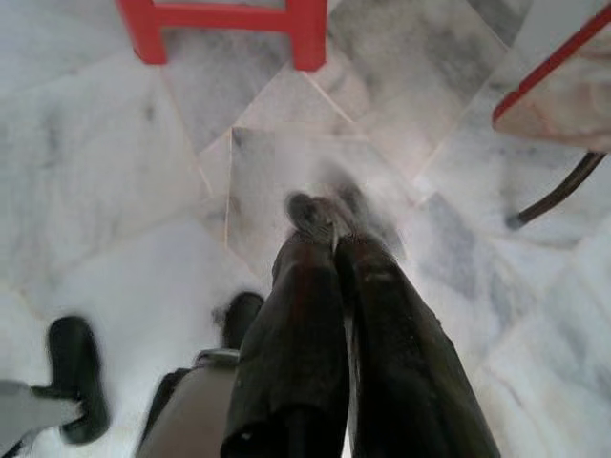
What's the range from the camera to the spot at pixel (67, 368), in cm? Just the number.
52.8
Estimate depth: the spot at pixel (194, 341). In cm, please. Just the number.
62.7
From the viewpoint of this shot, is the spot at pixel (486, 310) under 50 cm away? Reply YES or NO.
NO
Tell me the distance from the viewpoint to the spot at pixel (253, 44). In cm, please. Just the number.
69.6
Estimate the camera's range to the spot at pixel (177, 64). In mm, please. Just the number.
684
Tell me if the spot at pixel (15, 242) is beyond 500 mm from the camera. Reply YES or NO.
YES
